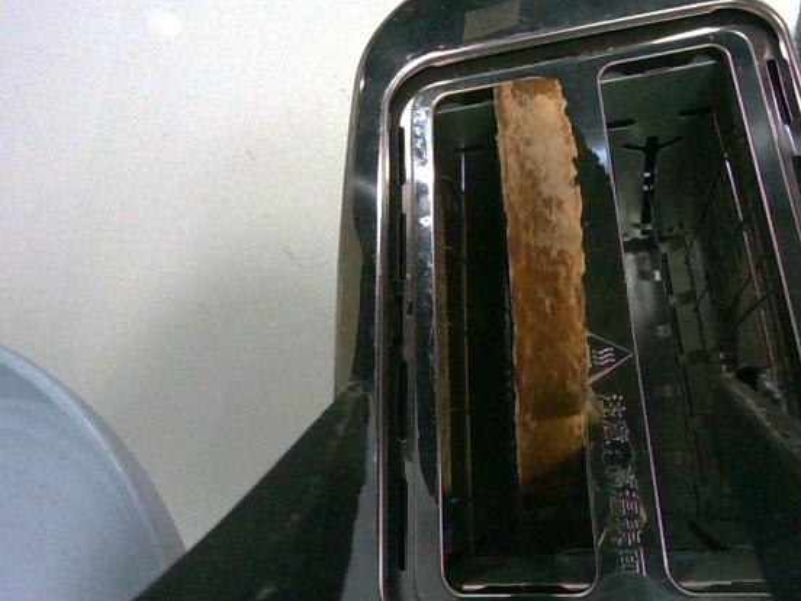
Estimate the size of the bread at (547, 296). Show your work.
Actual span ~ 10.1 cm
Opposite edges: (533, 79), (559, 481)
Span in the image = sqrt((559 - 533)**2 + (481 - 79)**2) = 403 px
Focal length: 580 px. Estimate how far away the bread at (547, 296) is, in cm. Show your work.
Distance from the camera = focal length * actual span / span in the image = 580 * 10.1 / 403 = 14.5 cm
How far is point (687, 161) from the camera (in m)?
0.22
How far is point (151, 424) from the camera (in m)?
0.39
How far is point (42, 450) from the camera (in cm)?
13.8
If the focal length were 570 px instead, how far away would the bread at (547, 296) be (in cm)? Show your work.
Distance from the camera = focal length * actual span / span in the image = 570 * 10.1 / 403 = 14.3 cm
